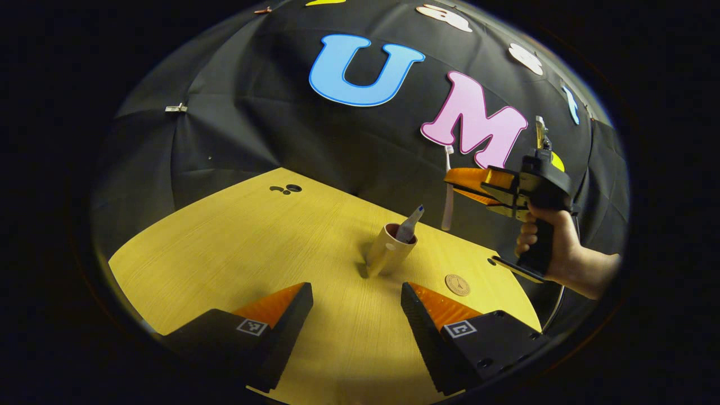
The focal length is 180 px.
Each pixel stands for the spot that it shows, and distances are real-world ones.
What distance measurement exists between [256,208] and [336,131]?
35.3 cm

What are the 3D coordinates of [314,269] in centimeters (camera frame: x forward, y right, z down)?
(28.4, -7.6, 12.1)

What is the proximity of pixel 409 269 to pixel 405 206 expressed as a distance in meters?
0.307

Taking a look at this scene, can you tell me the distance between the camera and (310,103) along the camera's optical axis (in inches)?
18.38

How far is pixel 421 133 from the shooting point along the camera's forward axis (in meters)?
0.475

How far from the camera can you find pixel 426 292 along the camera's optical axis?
12.0 cm

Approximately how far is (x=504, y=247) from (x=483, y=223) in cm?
26.8

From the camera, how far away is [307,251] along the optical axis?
31.9 centimetres

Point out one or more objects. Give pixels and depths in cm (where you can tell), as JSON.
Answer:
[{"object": "wooden table", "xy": [236, 253], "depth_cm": 24.1}, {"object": "toothpaste tube", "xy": [409, 221]}, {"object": "white toothbrush", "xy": [445, 214]}, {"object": "round brown coaster", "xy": [457, 284], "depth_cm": 36.2}, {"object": "beige cup", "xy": [388, 255], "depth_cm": 29.8}]

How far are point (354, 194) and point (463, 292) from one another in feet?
1.632

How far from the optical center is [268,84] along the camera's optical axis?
0.419 m

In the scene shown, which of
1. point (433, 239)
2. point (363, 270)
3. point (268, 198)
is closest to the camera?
point (363, 270)

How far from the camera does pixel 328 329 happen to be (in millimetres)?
187

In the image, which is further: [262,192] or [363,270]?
[262,192]

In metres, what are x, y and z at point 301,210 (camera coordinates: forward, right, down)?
(0.437, -0.146, 0.010)

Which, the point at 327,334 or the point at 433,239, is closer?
the point at 327,334

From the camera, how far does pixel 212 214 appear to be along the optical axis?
11.17 inches

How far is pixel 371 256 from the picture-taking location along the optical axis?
340mm
